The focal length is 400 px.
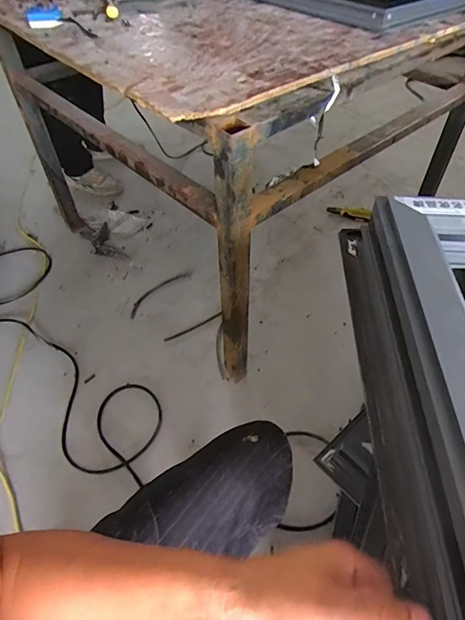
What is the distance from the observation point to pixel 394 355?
0.336 metres

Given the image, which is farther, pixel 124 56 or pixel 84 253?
pixel 84 253

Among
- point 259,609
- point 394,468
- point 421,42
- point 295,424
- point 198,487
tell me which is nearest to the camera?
point 259,609

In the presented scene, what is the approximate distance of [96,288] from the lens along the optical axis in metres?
1.352

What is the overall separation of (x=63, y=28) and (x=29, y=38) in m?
0.089

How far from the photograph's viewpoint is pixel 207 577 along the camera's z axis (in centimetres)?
27.2

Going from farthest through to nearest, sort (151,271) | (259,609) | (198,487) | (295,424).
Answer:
(151,271), (295,424), (198,487), (259,609)

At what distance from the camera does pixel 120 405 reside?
1.100 m

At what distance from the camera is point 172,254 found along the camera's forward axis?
1464 mm

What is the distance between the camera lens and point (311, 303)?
136.8cm

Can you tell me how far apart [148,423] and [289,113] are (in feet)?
2.665

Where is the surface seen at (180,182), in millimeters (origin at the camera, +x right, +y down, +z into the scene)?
(-104, -259, 819)

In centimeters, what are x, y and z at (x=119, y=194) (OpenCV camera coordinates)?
(-46.8, -47.9, 169.0)

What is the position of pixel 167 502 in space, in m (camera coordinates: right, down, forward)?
(-0.080, 0.239, 0.506)

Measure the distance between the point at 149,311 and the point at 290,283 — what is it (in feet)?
1.633

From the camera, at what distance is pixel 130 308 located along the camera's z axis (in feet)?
4.309

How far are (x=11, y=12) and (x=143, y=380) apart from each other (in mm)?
979

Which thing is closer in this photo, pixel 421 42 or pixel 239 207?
pixel 239 207

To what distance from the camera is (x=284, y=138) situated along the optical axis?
1995mm

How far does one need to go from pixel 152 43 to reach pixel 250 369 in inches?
32.44

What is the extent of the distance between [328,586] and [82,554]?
0.191 m

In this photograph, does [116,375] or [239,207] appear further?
[116,375]

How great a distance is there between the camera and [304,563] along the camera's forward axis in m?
0.264
